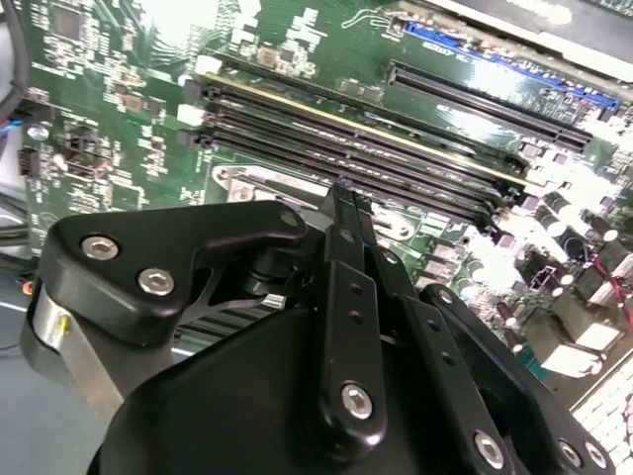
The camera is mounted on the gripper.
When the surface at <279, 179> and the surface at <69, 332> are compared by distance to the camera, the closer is the surface at <69, 332>.
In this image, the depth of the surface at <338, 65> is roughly 161 millimeters.
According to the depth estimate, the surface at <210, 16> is 155 millimeters from the camera.
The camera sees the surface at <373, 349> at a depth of 75 millimeters.
